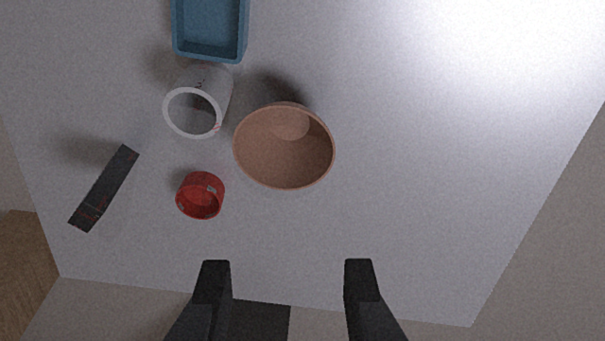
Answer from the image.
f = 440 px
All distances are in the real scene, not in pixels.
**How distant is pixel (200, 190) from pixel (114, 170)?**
About 8.3 centimetres.

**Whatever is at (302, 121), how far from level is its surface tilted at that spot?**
About 1°.

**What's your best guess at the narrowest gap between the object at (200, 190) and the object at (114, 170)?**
About 4.6 centimetres.

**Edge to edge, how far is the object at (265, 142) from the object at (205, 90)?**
About 1.2 centimetres.

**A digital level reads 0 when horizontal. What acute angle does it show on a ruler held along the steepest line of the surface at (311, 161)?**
About 63°.

